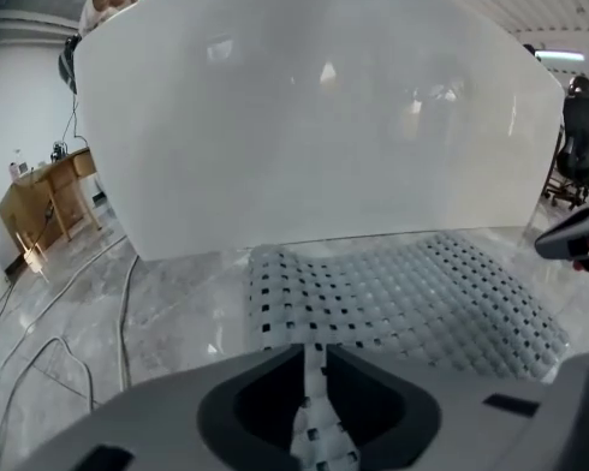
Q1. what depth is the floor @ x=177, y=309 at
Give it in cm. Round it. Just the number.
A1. 29

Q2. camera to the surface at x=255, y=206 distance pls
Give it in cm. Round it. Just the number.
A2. 38

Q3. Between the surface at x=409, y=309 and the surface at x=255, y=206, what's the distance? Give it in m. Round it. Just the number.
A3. 0.34

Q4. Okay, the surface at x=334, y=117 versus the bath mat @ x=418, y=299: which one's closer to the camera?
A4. bath mat @ x=418, y=299

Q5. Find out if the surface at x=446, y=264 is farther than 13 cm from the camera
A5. Yes.

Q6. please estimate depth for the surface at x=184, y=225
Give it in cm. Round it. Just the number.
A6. 39

